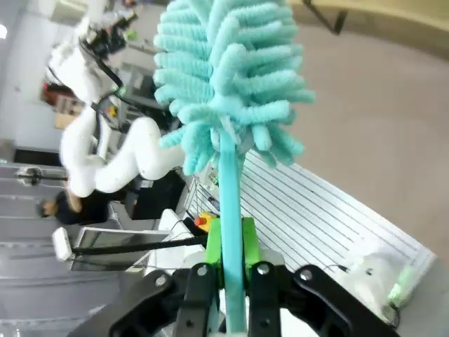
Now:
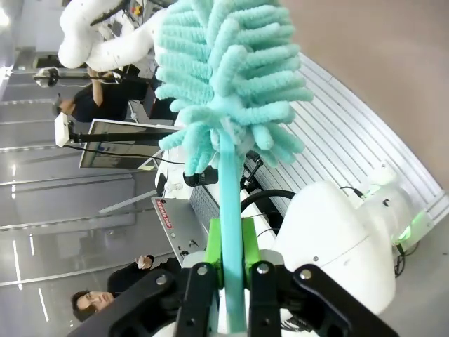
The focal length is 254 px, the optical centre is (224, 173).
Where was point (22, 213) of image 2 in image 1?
[9, 308]
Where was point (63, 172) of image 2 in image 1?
[48, 271]
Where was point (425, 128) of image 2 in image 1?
[395, 192]
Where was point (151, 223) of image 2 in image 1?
hidden
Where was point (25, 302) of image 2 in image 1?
out of view
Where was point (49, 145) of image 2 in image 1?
[33, 243]
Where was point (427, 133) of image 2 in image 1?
[397, 196]
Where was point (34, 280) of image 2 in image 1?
out of view
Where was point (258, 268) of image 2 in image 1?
on the gripper
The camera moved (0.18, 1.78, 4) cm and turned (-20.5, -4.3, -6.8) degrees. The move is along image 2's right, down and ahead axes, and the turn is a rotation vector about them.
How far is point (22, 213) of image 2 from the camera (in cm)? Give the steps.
In image 1: (9, 308)
Lens distortion: too large to triangulate
Depth by eye ≈ 258.3 cm
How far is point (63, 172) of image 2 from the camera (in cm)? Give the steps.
In image 1: (48, 271)
Lens distortion: too large to triangulate
Depth by eye ≈ 327.2 cm
